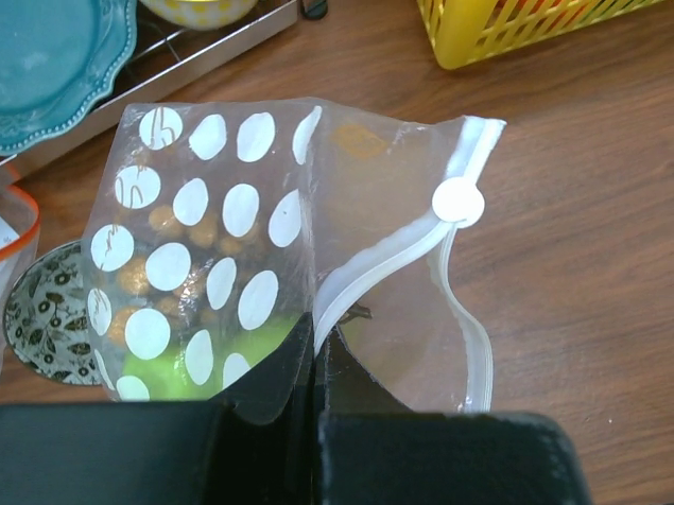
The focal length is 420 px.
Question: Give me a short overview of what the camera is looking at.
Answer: A clear zip bag with white spots lies on a brown wood-grain surface, with some brownish items and something bright green showing through it. Around it are a teal plate, a metal rack, a floral dish and a yellow basket. The dark gripper is at the bottom of the view, in front of the bag.

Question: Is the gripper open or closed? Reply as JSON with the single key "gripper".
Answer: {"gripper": "closed"}

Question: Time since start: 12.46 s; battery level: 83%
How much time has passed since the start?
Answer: 12.46 s

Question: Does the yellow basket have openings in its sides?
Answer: Yes, it does.

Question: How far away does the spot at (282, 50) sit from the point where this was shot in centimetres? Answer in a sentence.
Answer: The z-distance from the camera to the spot at (282, 50) is 34.8 centimetres.

